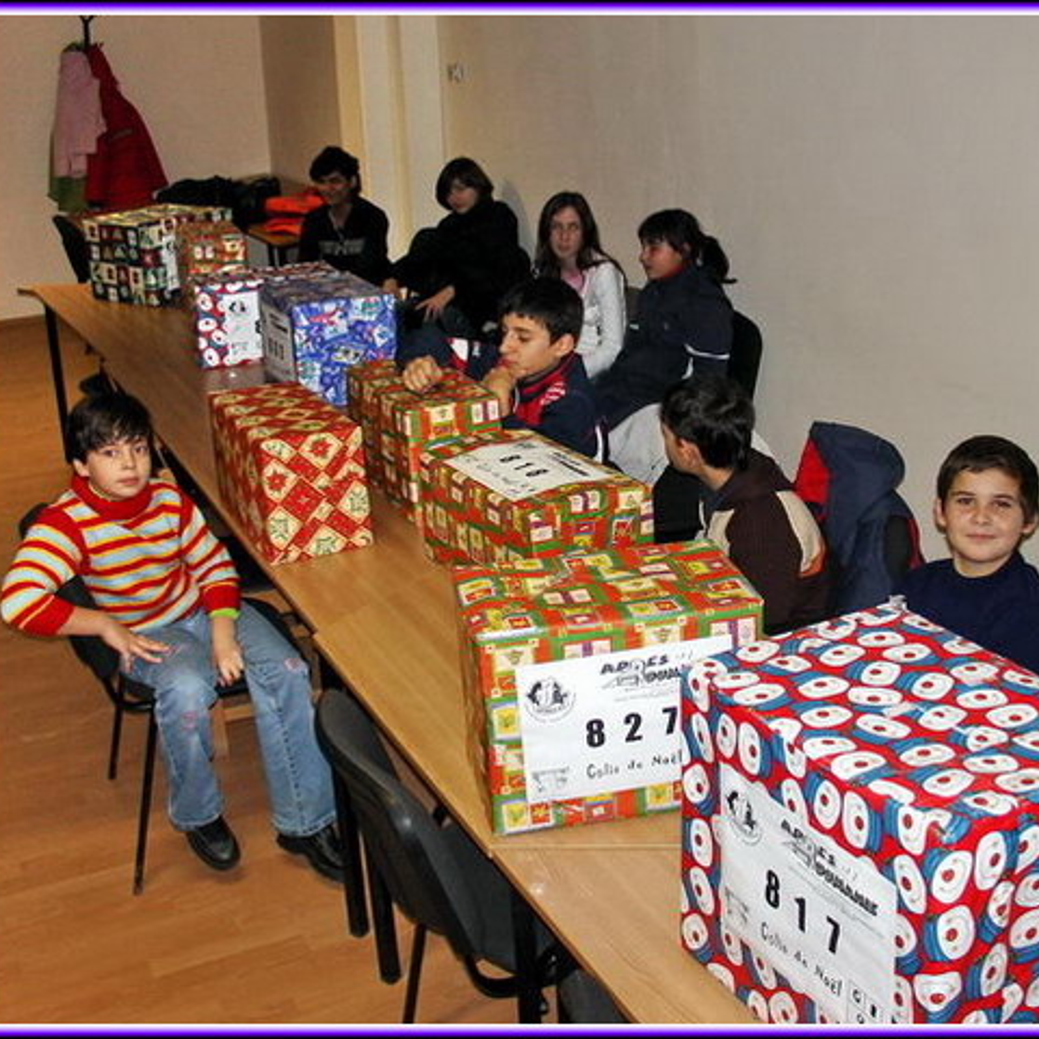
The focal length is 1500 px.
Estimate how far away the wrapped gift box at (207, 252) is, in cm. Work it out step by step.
Endpoints: (175, 252), (248, 252)
Real size ≈ 24.3 cm
Apparent size = 248 - 175 = 73 px
Depth = focal length × real size / apparent size = 1500 × 24.3 / 73 = 499.3 cm
